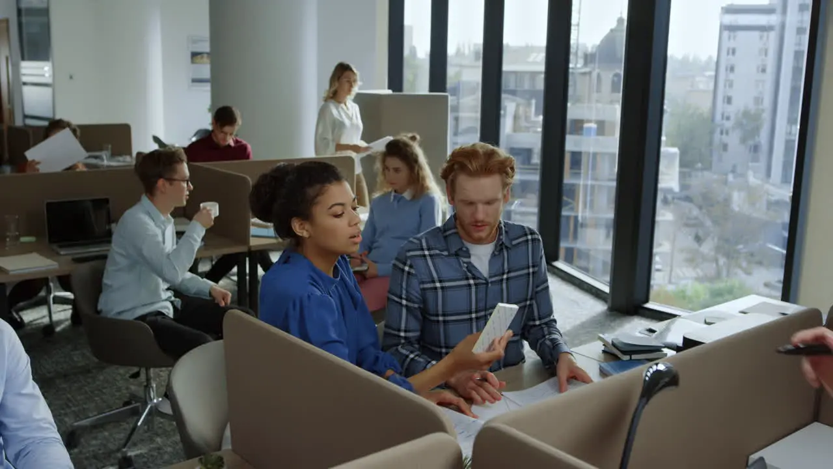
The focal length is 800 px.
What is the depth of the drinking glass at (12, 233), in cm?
408.2
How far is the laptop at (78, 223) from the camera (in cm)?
417.6
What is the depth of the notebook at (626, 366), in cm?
227.3
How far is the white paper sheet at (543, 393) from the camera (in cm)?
205.7
